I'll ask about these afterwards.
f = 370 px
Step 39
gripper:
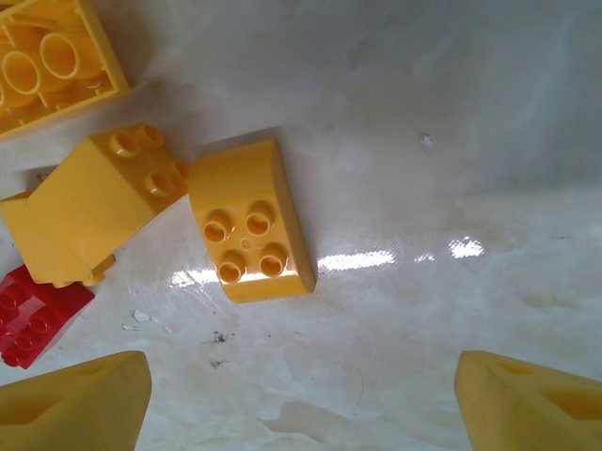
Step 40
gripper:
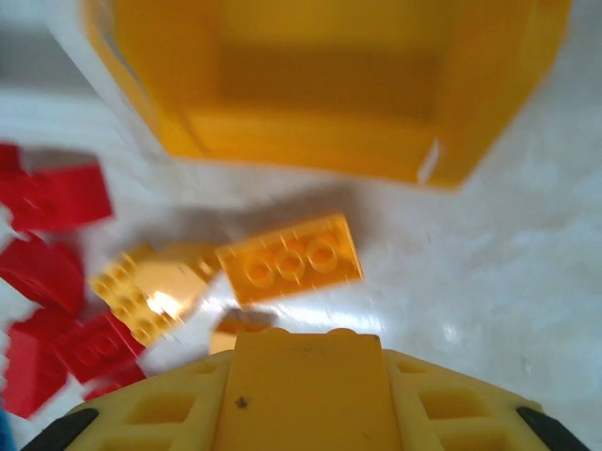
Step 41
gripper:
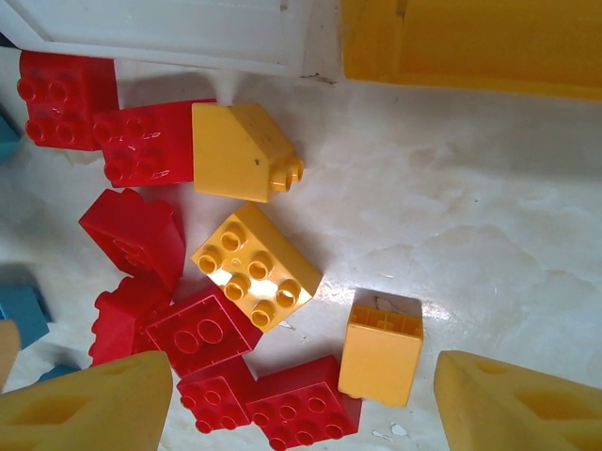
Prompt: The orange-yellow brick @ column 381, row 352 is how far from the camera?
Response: Around 16 cm.

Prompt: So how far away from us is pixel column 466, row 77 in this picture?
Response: Around 10 cm.

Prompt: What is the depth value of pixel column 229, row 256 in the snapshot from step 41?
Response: Around 16 cm.

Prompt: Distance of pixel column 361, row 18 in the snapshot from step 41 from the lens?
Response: Around 9 cm.

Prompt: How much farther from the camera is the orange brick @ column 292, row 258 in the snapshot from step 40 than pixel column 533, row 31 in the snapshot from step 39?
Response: 7 cm.

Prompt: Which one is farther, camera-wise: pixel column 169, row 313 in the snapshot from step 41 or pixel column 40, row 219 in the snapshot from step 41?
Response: Pixel column 40, row 219 in the snapshot from step 41.

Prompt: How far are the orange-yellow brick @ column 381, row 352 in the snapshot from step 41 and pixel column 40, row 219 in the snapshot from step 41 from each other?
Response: Around 19 cm.

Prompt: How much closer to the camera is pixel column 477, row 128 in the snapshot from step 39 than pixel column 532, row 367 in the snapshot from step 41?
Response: 4 cm.

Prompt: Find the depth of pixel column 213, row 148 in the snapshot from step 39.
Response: Around 14 cm.

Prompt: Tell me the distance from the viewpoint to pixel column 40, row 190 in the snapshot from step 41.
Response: Around 20 cm.

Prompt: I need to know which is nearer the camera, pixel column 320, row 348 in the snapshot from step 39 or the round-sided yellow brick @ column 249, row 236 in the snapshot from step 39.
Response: The round-sided yellow brick @ column 249, row 236 in the snapshot from step 39.

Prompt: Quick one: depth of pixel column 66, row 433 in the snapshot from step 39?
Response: Around 6 cm.

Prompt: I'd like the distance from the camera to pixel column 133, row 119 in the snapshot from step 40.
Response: Around 13 cm.

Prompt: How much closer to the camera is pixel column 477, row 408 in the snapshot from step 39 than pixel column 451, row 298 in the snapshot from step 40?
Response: 11 cm.

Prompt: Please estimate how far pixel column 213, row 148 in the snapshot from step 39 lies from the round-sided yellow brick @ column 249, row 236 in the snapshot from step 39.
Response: Around 4 cm.

